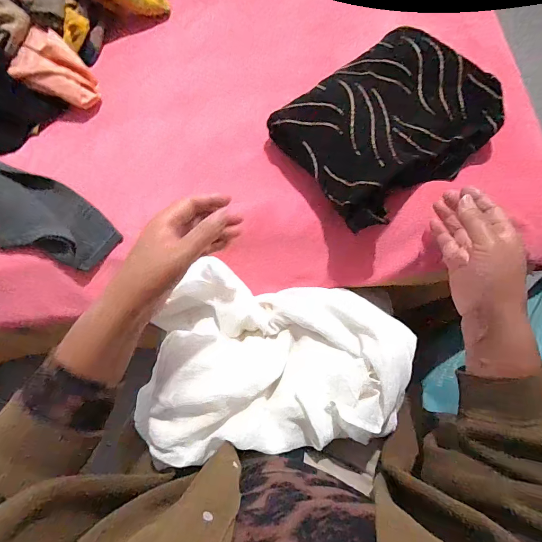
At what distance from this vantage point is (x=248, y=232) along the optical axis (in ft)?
1.505

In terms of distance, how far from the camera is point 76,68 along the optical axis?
50.3 cm

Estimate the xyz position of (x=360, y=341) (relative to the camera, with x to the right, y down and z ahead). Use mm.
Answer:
(112, 90, 415)

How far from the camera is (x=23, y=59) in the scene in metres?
0.499

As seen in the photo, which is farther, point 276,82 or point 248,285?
point 276,82

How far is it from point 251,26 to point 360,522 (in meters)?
0.706

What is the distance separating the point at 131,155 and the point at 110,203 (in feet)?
0.282

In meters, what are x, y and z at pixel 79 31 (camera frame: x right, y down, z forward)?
(-0.301, -0.375, 0.531)

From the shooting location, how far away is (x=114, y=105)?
0.538 metres

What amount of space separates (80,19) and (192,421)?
62.0 cm

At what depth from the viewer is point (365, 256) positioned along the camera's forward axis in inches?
18.41

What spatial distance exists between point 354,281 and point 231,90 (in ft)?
1.182

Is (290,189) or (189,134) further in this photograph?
(189,134)

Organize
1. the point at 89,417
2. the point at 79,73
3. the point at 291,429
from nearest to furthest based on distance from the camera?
the point at 89,417 < the point at 291,429 < the point at 79,73

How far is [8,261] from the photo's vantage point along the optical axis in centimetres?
44.7

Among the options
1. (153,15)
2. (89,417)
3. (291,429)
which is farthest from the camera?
(153,15)

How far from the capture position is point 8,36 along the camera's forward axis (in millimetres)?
497

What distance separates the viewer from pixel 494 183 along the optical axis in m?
0.479

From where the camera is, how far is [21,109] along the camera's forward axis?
1.792 feet

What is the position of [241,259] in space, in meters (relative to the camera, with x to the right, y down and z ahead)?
(-0.041, -0.016, 0.463)

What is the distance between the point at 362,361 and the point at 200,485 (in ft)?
0.736

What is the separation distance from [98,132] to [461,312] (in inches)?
21.90
